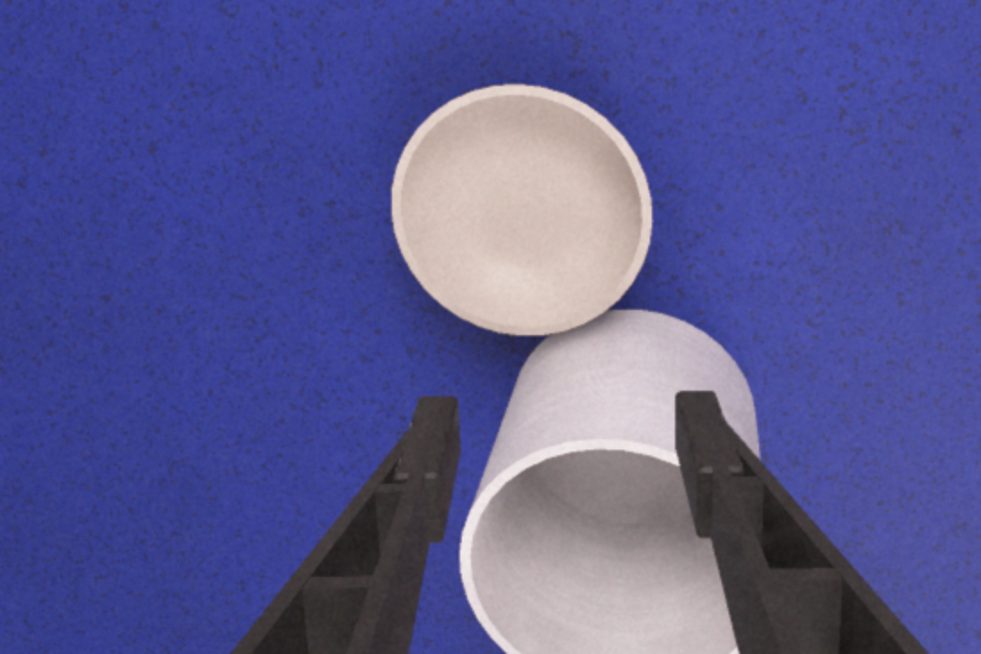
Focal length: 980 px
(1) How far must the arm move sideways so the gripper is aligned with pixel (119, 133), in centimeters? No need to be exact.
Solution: Left: 16 cm
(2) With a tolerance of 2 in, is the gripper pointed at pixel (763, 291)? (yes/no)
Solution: No
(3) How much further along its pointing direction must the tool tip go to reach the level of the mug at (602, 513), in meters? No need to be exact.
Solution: 0.20 m
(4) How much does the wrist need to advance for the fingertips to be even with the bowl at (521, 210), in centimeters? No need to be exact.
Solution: 19 cm
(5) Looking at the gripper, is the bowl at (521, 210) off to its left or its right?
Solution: Left
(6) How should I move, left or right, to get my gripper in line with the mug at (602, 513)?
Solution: Right
